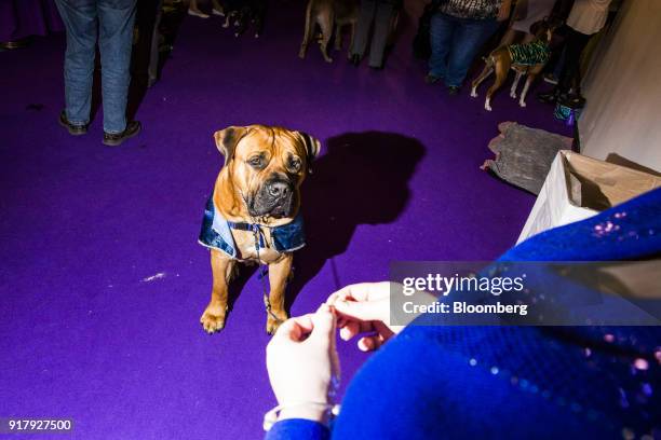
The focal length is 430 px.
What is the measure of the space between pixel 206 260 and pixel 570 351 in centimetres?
251

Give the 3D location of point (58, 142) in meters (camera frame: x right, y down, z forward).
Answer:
(-2.22, -0.63, 3.52)

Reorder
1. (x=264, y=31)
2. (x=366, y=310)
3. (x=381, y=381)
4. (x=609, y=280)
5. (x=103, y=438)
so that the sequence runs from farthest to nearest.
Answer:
(x=264, y=31) → (x=103, y=438) → (x=366, y=310) → (x=609, y=280) → (x=381, y=381)

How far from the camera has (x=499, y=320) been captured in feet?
2.11

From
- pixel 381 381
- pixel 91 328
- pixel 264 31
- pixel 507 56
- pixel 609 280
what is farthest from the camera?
pixel 264 31

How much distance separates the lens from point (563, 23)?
568 cm

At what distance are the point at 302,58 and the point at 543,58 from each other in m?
2.96

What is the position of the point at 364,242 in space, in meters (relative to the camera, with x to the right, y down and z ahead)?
(0.25, 0.16, 3.17)

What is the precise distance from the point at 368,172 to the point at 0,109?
322 cm

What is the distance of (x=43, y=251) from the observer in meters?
2.65

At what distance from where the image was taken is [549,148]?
15.2ft

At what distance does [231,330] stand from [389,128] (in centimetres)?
298

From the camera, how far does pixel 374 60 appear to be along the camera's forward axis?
5805 millimetres

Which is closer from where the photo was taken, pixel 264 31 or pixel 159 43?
pixel 159 43

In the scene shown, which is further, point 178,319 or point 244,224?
point 178,319

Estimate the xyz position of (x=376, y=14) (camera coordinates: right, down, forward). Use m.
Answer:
(0.59, -2.65, 5.54)

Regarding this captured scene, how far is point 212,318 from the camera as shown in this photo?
7.85 ft

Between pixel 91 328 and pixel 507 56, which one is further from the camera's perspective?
pixel 507 56

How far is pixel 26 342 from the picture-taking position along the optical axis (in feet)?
7.22

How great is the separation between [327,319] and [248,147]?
1.18m

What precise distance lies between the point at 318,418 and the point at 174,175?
9.79 ft

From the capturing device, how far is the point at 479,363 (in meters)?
0.51

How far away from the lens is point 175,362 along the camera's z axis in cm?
224
